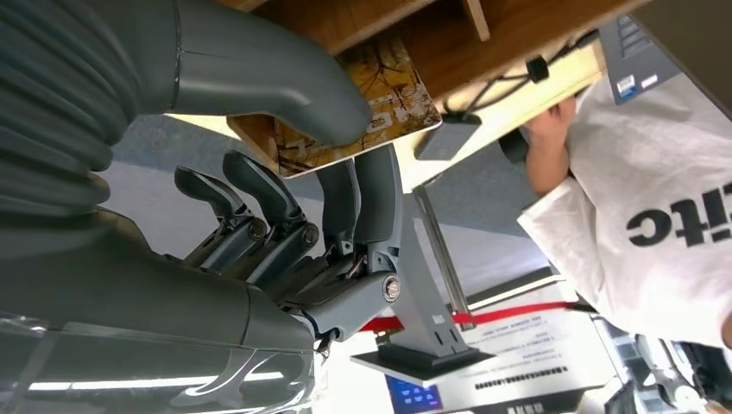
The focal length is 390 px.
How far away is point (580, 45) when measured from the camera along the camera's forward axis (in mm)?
339

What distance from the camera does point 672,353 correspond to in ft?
4.76

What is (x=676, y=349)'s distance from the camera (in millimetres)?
1462
